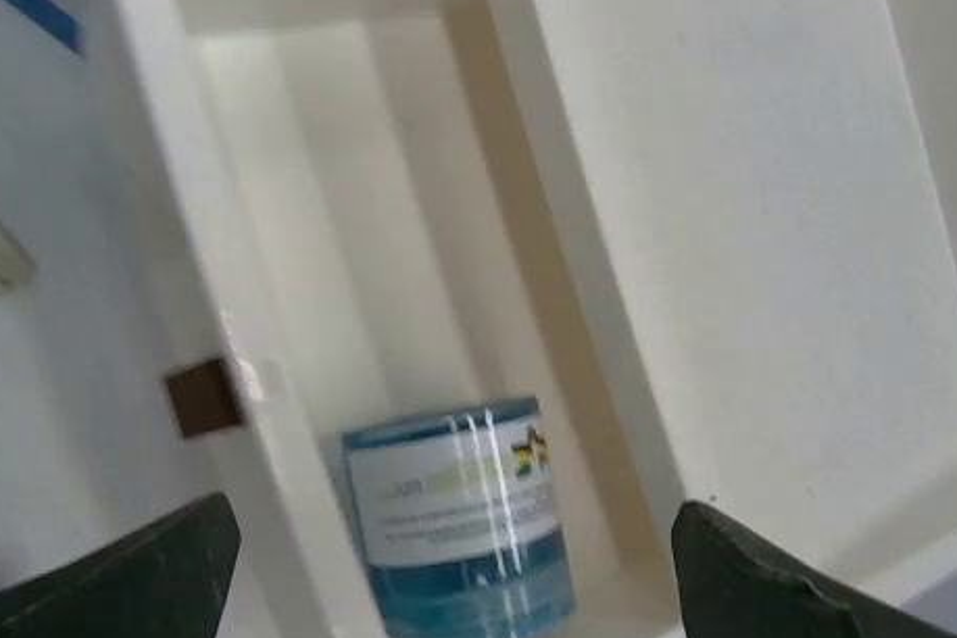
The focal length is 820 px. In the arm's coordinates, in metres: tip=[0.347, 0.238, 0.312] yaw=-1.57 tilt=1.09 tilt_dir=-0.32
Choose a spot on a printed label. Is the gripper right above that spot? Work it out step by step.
Printed label: pixel (455, 497)
Where the gripper would land: (318, 515)
Offset right in the image ≈ 0.039 m
Offset up in the image ≈ 0.006 m
Image right, in the arm's axes = (cos(yaw), sin(yaw)) = (cos(-1.57), sin(-1.57)) = (0.001, -1.000)
Image up, in the arm's axes = (-sin(yaw), cos(yaw)) = (1.000, 0.001)
Move = offset right × image right + offset up × image up = 0.039 × (0.001, -1.000) + 0.006 × (1.000, 0.001) = (0.006, -0.039) m
Target = tip + move = (0.347, 0.238) + (0.006, -0.039) = (0.353, 0.199) m
Distance to move = √(0.006² + (-0.039)²) = 0.039 m
Lined up (within 0.02 m)? 0.039 ≥ 0.02, so no
